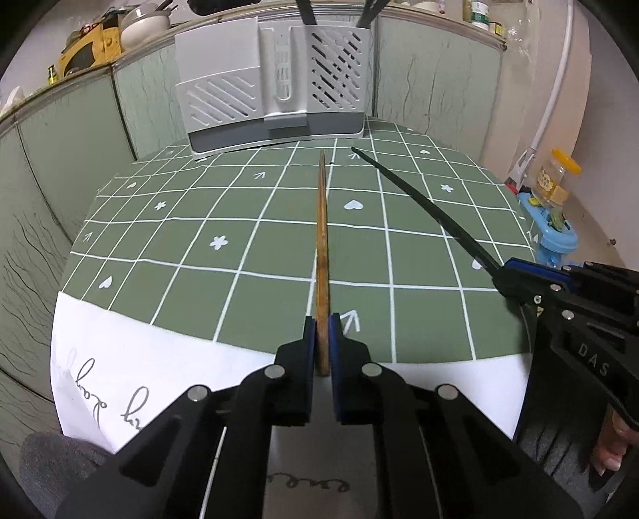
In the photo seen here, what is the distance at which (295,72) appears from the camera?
226mm

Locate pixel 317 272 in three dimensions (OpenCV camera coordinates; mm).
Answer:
(-1, 4, 148)

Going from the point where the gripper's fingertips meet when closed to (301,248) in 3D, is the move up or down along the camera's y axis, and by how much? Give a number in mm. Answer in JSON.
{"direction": "up", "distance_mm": 46}

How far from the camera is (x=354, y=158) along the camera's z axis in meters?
0.258

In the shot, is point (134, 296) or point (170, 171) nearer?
point (134, 296)

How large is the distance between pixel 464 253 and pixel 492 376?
94 mm

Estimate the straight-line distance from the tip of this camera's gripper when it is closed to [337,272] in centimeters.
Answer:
3.9

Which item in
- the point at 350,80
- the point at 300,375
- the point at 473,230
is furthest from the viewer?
the point at 350,80

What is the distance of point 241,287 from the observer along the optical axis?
0.477 ft

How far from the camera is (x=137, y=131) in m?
0.630

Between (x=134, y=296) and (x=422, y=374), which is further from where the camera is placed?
(x=134, y=296)

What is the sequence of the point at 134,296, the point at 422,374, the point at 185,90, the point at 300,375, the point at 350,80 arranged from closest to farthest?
the point at 300,375
the point at 422,374
the point at 134,296
the point at 185,90
the point at 350,80

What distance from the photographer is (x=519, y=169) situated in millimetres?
532

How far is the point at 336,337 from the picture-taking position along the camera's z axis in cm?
9.9

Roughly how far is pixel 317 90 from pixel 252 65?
8.7cm

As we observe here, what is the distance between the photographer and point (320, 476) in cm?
7.6

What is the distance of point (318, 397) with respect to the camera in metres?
0.103

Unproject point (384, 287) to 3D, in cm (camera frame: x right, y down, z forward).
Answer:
(3.9, 1.3, 14.4)

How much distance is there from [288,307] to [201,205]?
0.458ft

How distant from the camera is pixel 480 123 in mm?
613

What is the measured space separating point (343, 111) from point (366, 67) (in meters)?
0.070

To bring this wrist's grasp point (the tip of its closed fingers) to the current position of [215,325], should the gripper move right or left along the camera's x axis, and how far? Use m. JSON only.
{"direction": "left", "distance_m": 0.059}

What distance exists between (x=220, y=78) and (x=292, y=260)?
0.241 meters

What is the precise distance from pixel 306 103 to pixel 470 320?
0.966 ft

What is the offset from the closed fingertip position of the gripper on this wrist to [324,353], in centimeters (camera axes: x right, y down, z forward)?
(0.2, 0.8, -1.6)

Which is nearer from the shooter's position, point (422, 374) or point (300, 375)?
point (300, 375)

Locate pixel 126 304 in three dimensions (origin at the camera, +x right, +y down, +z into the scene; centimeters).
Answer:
(-14.0, 2.8, 13.5)
